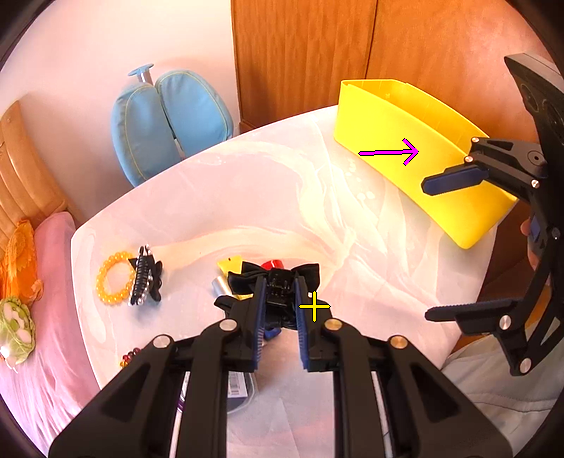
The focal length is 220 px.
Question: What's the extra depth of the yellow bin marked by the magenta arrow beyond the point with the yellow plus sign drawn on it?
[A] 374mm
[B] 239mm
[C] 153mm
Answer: C

